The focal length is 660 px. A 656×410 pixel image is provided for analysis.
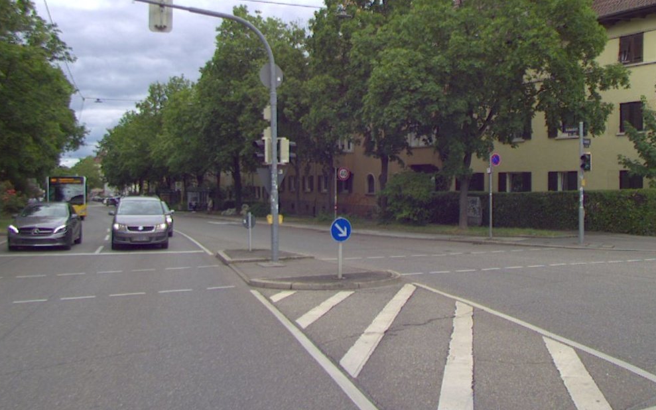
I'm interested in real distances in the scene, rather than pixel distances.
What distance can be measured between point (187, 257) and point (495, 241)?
11106mm

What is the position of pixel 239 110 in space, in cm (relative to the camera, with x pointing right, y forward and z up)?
(-682, 5021, 697)

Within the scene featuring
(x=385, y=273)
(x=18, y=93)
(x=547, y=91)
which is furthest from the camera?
(x=18, y=93)

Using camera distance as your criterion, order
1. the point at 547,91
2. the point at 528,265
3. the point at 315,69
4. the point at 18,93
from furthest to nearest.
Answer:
the point at 315,69 → the point at 18,93 → the point at 547,91 → the point at 528,265

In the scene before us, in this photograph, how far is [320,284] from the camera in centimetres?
1098

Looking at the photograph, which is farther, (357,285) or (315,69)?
(315,69)

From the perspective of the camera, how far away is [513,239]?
22.5 m

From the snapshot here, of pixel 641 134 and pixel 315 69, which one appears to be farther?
pixel 315 69

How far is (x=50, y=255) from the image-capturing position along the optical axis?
58.7 ft

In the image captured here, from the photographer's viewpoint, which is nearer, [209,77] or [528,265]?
[528,265]

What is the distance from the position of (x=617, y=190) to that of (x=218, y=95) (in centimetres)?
3225

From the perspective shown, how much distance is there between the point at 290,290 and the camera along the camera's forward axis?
416 inches

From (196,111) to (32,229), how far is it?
37935 millimetres

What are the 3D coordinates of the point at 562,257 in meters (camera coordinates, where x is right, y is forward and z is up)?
(5.92, 16.64, -1.26)

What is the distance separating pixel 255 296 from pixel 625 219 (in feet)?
63.7

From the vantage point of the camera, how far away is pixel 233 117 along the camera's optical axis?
5188 centimetres

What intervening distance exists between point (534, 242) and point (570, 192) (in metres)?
6.69

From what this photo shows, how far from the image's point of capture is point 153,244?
72.4 ft

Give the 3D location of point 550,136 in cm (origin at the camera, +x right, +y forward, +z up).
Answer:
(1106, 3256, 328)

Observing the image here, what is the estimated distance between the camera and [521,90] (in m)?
23.8

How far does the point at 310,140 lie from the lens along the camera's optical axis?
134 feet

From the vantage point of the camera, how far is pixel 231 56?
49.2 meters

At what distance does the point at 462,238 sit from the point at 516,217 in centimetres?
806
